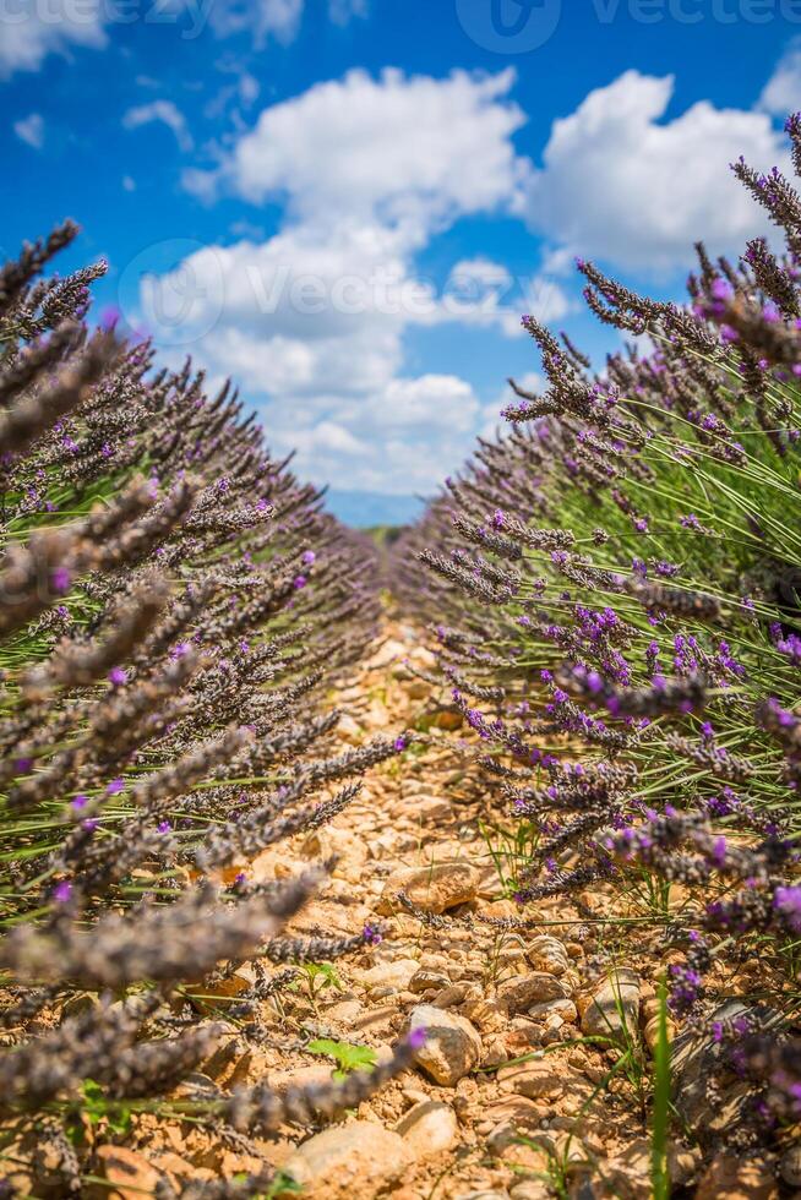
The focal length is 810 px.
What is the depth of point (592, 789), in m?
0.675
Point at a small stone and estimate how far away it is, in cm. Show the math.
Pixel: (431, 887)
Edge pixels: (381, 895), (478, 879)
Size in pixels = sqrt((478 - 381)**2 + (895 - 879)**2) = 98 px
Actual size ~ 12.2 cm
Distance from the camera = focal length * actual size / size in pixels = 810 * 12.2 / 98 = 100.8 cm
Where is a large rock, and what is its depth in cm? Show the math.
Pixel: (704, 1067)
Edge pixels: (703, 1144), (719, 1005)
Size in pixels = sqrt((719 - 703)**2 + (1144 - 1005)**2) = 140 px
Actual size ~ 11.2 cm
Distance from the camera = focal length * actual size / size in pixels = 810 * 11.2 / 140 = 64.8 cm
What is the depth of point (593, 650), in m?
0.933
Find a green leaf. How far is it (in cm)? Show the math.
Pixel: (344, 1056)
Edge pixels: (309, 1045), (375, 1064)
Size in pixels = sqrt((375 - 309)**2 + (1064 - 1045)**2) = 69 px
Actual size ~ 5.8 cm
Distance from the camera = focal length * actual size / size in pixels = 810 * 5.8 / 69 = 68.1 cm
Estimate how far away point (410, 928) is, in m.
0.957
